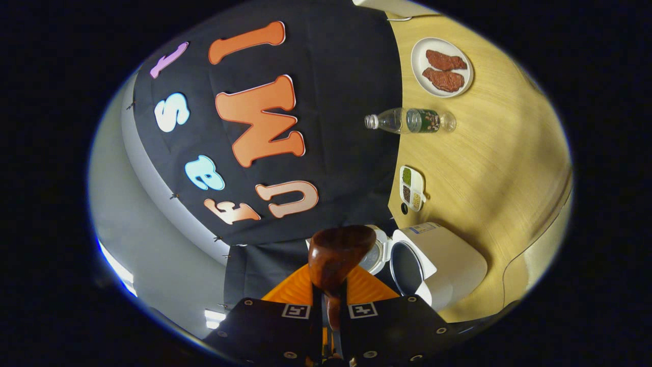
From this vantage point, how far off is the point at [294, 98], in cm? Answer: 48.1
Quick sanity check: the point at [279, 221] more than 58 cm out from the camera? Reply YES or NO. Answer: YES.
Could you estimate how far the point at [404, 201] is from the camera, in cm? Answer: 65.3
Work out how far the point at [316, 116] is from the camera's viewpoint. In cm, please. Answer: 55.2
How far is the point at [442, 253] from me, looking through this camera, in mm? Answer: 247
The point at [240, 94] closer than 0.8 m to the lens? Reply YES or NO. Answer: YES.
